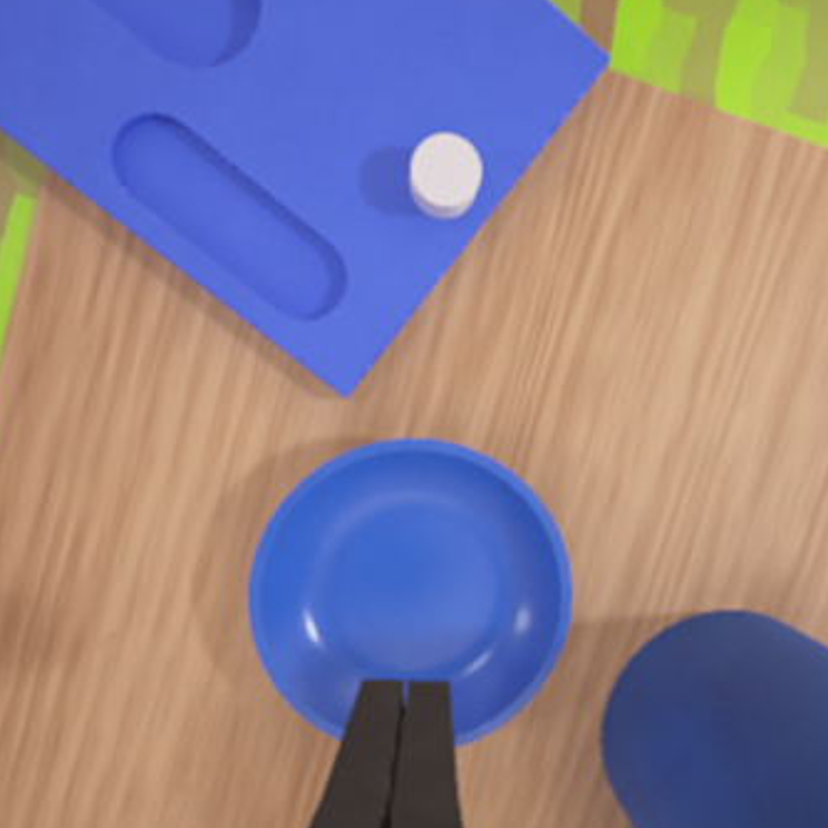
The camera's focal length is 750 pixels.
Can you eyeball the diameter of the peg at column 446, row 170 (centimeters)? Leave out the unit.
1.7
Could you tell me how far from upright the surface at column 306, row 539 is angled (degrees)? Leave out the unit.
52
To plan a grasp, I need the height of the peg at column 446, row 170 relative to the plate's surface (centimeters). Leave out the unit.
1.2
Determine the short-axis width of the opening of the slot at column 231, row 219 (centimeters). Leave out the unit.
2.2
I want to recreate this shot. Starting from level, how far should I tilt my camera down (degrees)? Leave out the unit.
89
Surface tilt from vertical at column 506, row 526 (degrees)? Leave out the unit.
53
